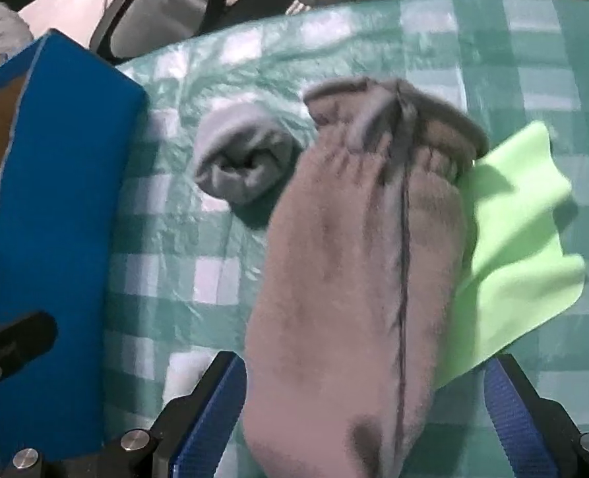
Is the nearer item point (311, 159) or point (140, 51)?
point (311, 159)

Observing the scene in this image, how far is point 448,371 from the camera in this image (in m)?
0.184

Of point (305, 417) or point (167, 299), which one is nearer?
point (305, 417)

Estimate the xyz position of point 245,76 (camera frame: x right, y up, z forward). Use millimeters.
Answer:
(-39, 118, 281)

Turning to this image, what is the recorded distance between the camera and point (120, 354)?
0.936 ft

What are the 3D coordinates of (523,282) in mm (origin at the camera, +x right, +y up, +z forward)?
(109, -20, 172)

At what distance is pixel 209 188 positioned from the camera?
0.229m

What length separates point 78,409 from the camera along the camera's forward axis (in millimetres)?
266

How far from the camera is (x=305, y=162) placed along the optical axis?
0.189m

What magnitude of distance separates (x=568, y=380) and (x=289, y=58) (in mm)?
267

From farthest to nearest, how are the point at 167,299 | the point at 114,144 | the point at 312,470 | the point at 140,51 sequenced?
the point at 140,51 > the point at 114,144 > the point at 167,299 > the point at 312,470

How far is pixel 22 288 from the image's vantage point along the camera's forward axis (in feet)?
0.755

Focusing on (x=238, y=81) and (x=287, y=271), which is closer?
(x=287, y=271)

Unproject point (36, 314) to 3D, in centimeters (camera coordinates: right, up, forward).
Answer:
(-10.9, -2.9, 14.3)

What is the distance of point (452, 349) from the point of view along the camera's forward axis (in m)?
0.182

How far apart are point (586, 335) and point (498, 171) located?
3.88 inches

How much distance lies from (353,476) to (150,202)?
0.234 m

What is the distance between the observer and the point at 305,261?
0.185 m

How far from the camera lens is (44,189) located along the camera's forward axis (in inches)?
9.66

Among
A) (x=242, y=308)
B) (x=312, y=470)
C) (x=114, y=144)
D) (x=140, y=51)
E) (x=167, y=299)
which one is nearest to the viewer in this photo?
(x=312, y=470)

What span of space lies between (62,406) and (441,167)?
0.982 ft

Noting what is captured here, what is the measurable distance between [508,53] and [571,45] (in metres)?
0.044

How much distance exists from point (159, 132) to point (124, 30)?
2.752 ft
